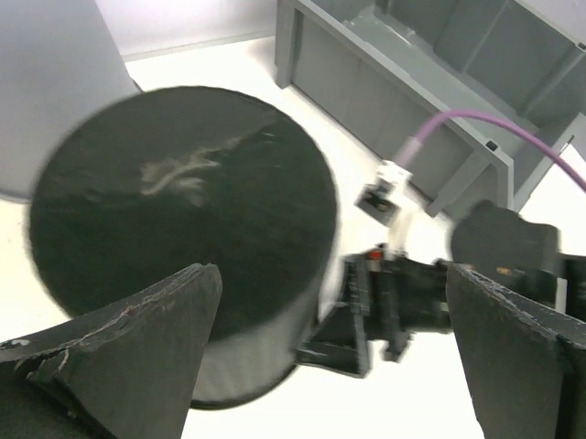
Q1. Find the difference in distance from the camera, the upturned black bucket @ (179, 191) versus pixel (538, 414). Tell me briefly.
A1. 14.7 cm farther.

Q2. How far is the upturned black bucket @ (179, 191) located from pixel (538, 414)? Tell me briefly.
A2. 19.3 cm

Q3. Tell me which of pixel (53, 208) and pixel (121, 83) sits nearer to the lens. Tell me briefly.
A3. Pixel (53, 208), I think.

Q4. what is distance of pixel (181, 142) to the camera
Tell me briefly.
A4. 23.7 cm.

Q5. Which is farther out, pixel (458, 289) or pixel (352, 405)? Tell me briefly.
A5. Looks like pixel (352, 405).

